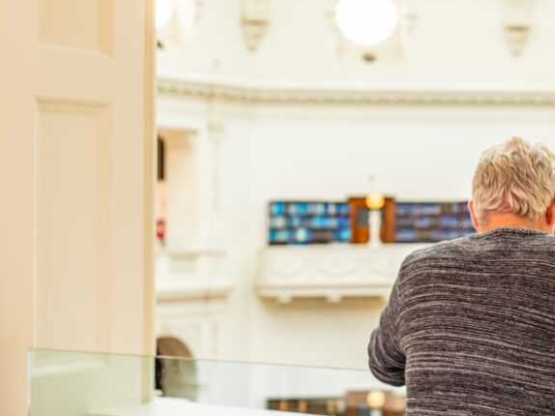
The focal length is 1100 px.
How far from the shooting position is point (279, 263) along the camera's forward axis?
689 inches

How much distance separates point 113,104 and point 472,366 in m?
1.69

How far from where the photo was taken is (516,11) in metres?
18.1

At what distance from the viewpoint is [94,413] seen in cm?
317

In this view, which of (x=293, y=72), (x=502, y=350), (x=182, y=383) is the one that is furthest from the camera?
(x=293, y=72)

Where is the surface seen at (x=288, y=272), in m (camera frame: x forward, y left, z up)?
(17.50, -0.17, -1.02)

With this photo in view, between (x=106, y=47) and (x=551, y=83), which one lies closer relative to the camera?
(x=106, y=47)

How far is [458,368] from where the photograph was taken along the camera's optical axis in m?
2.14

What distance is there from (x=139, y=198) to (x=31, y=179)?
41cm

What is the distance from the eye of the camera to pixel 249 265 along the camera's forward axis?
17.9m

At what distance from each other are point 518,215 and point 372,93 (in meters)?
16.0

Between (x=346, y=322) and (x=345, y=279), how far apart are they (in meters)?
0.89

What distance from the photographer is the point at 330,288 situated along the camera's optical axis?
17.6 m

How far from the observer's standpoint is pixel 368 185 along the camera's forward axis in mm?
18132

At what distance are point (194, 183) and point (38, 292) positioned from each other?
46.9 feet

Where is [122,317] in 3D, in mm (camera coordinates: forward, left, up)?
(3457, 482, -342)

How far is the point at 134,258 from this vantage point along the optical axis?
3.48m

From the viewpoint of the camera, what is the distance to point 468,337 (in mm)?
2145

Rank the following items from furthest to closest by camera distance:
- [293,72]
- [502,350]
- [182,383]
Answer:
1. [293,72]
2. [182,383]
3. [502,350]

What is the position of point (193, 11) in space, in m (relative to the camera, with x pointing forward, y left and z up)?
(17.10, 1.31, 3.06)

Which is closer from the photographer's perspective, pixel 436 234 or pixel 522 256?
pixel 522 256

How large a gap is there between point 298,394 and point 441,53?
16.0 m

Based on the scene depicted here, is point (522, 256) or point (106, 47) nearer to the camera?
point (522, 256)
